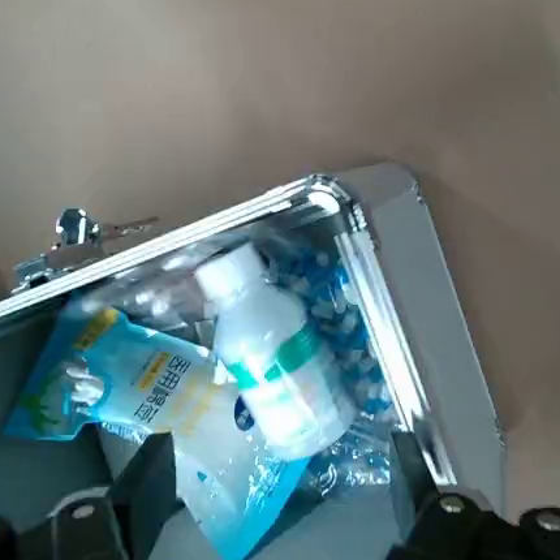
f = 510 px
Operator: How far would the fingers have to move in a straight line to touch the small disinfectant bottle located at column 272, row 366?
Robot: The small disinfectant bottle located at column 272, row 366 is 6.1 cm away.
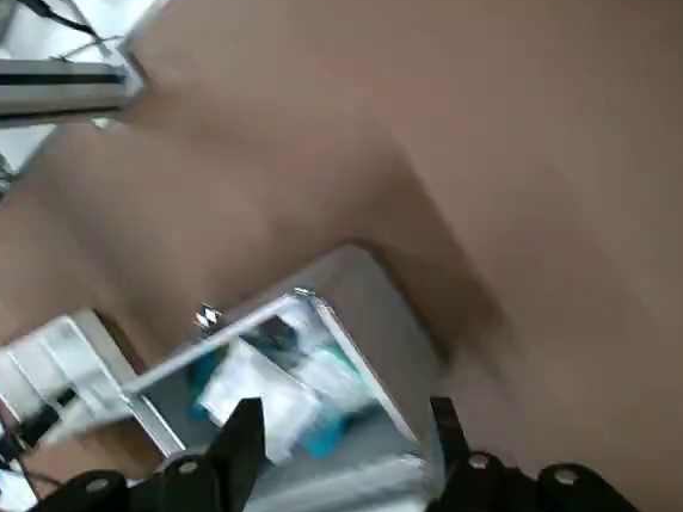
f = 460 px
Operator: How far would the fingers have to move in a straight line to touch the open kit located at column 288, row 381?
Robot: The open kit located at column 288, row 381 is 28.5 cm away.
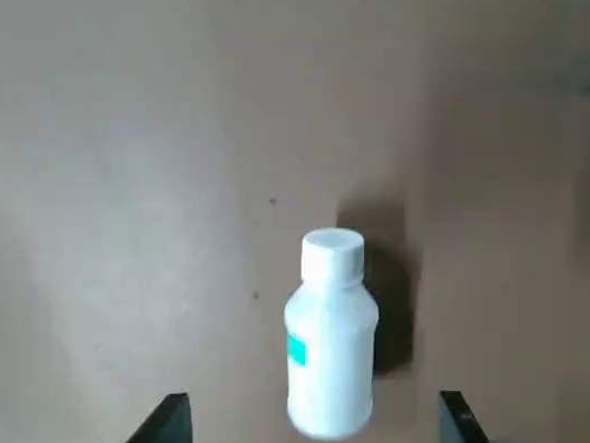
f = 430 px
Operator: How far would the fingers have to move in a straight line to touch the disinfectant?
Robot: The disinfectant is 4.5 cm away.
